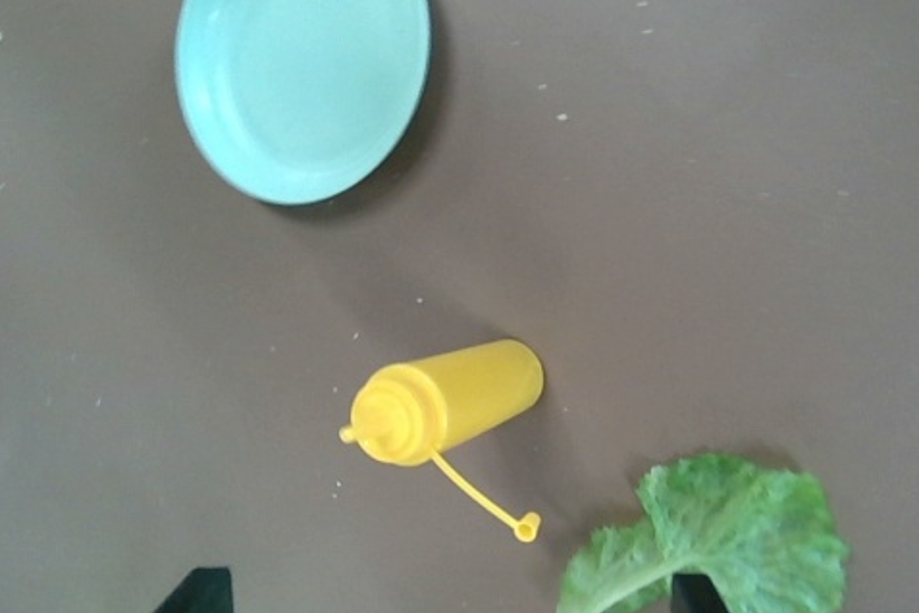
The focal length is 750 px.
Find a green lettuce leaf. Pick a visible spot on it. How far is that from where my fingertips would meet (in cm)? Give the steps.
Where the fingertips would meet: at (458, 589), depth ≈ 16.4 cm
Green lettuce leaf: at (744, 525), depth ≈ 40.8 cm
Forward = object depth - fingertip depth = 40.8 - 16.4 = 24.4 cm
Right of the fingertips ≈ 14.1 cm
Down from the fingertips ≈ 5.4 cm
Distance = √(forward² + right² + down²) = √(24.4² + 14.1² + 5.4²) = 28.7 cm
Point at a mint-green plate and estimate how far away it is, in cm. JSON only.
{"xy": [303, 24], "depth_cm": 50.6}
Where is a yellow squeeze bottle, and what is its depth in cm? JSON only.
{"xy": [419, 409], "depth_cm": 33.2}
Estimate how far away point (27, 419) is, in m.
0.648
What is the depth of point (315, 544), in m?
0.544
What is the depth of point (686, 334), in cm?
43.2
